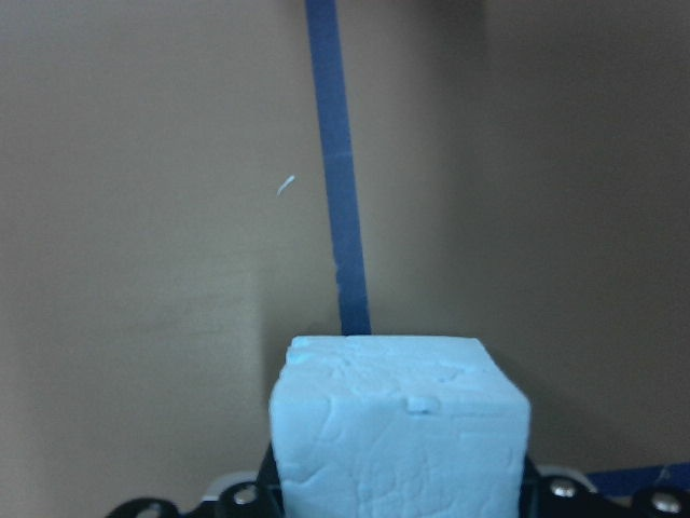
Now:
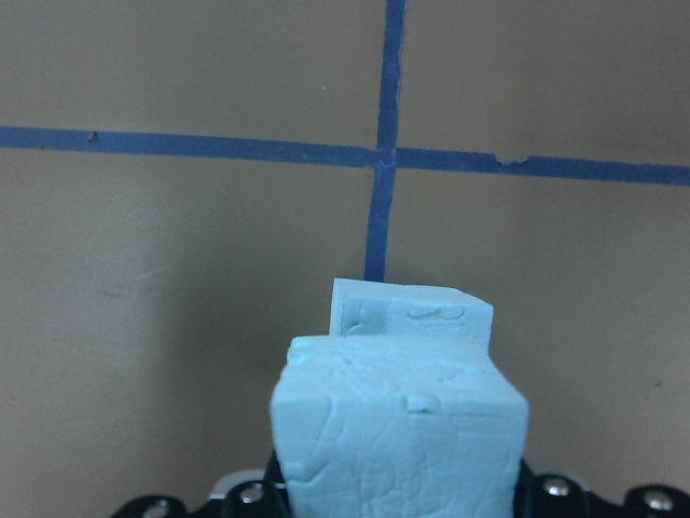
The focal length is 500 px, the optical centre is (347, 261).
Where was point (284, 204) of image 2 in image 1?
out of view
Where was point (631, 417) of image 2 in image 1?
out of view
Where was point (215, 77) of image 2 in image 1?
out of view
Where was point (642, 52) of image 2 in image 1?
out of view
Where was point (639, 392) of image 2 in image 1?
out of view
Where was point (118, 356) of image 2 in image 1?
out of view
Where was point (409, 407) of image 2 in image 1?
moved
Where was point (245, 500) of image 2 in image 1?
on the gripper
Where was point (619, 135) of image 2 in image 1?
out of view
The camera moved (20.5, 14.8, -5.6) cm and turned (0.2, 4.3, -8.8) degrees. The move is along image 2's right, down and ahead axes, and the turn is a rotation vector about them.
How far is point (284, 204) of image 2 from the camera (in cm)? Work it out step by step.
In image 1: out of view, so can't triangulate
Estimated depth ≈ 24.4 cm
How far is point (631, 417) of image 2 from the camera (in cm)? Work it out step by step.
In image 1: out of view, so can't triangulate
Estimated depth ≈ 26.2 cm
